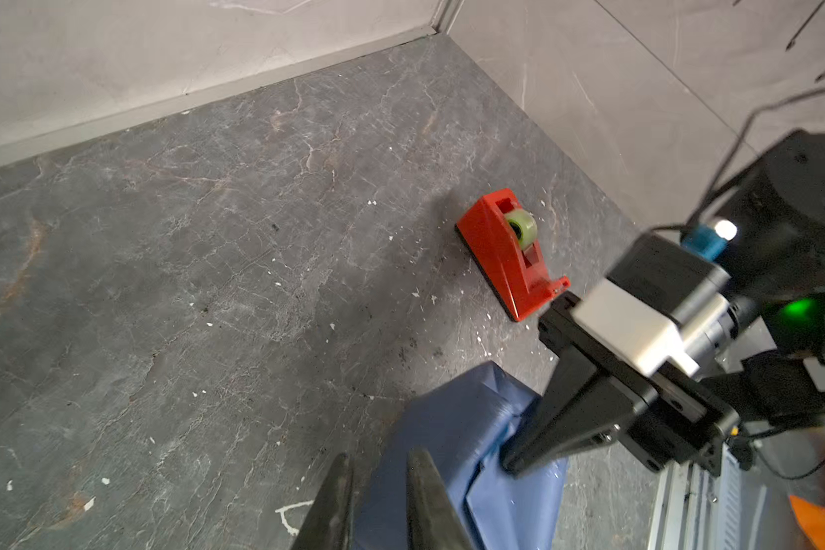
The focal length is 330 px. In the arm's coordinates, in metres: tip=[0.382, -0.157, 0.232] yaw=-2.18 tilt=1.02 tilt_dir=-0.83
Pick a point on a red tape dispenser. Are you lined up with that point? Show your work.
Red tape dispenser: at (511, 252)
Going straight down, the gripper lands at: (292, 480)
Offset right in the image ≈ 0.229 m
Offset up in the image ≈ 0.232 m
Image right, in the arm's axes = (cos(yaw), sin(yaw)) = (cos(-2.18), sin(-2.18)) = (-0.572, -0.820)
Image up, in the arm's axes = (-sin(yaw), cos(yaw)) = (0.820, -0.572)
Move = offset right * image right + offset up * image up = 0.229 * (-0.572, -0.820) + 0.232 * (0.820, -0.572) = (0.059, -0.320) m
Goal = tip + move = (0.382, -0.157) + (0.059, -0.320) = (0.441, -0.477) m
Length of the move = sqrt(0.059^2 + (-0.320)^2) = 0.325 m
Lined up (within 0.02 m)? 0.325 >= 0.02, so no
